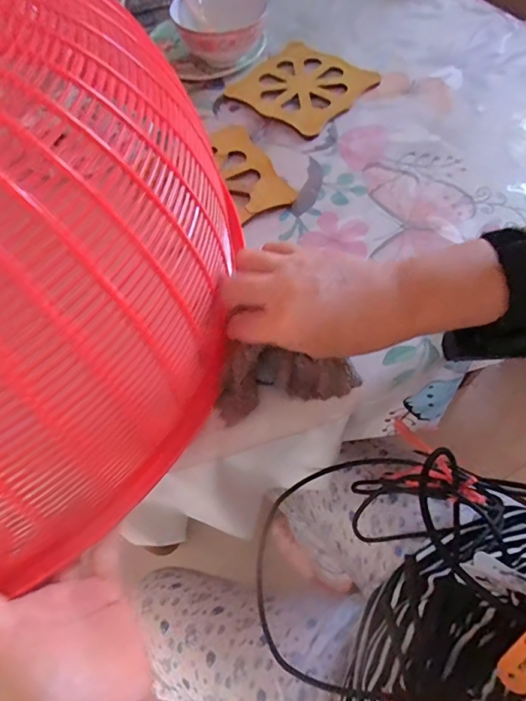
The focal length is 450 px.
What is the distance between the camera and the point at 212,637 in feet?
1.691

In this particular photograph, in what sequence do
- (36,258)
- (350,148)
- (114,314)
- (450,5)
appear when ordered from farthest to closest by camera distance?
(450,5) > (350,148) > (114,314) > (36,258)

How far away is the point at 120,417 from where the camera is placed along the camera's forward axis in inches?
10.14

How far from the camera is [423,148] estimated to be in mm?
483

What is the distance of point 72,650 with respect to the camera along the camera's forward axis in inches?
9.35

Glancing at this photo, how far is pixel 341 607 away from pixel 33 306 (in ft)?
1.553

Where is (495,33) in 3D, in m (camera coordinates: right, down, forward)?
(0.297, -0.406, 0.575)

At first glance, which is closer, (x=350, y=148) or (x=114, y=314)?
(x=114, y=314)

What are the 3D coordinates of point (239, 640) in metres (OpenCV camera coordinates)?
(-0.027, 0.325, 0.504)

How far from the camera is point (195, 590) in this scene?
1.866 feet

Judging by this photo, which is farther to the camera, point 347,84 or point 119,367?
point 347,84

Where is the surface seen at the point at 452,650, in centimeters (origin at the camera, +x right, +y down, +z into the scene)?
(14.3, 22.8, 34.1)

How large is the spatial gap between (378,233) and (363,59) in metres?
0.315

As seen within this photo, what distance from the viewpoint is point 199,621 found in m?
0.534

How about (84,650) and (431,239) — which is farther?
(431,239)

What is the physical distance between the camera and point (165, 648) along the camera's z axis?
0.530 meters

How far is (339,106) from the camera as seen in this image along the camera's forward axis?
53.0 centimetres

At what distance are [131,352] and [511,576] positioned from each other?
0.320 meters

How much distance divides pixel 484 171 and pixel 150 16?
1.678ft

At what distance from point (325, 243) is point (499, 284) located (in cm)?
18.1

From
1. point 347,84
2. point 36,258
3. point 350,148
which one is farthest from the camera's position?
point 347,84

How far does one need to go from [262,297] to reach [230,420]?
10.0cm

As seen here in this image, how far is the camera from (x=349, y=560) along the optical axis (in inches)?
21.62
